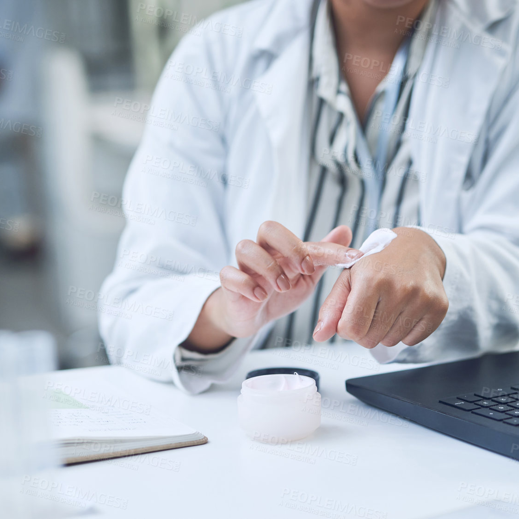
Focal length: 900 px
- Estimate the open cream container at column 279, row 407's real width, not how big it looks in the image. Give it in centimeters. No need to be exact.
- ~7 cm
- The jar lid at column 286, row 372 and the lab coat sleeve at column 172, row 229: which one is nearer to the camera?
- the jar lid
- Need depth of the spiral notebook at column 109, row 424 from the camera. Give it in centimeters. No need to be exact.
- ~75 cm
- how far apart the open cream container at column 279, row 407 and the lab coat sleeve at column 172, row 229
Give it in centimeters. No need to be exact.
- ~37 cm
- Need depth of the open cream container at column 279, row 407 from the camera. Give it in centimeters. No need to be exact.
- ~74 cm
